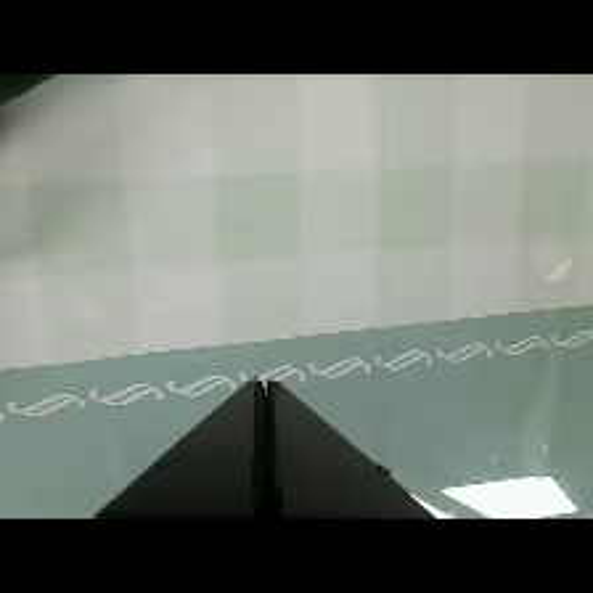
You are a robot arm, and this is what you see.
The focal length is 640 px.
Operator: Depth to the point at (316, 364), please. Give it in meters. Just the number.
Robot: 0.31
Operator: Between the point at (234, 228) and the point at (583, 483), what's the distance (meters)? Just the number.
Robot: 0.25
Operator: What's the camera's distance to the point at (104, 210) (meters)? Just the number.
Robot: 0.27
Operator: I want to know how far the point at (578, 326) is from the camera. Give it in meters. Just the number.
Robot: 0.35
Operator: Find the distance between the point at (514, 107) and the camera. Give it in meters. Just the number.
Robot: 0.31
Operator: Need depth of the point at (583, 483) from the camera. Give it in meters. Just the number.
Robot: 0.37
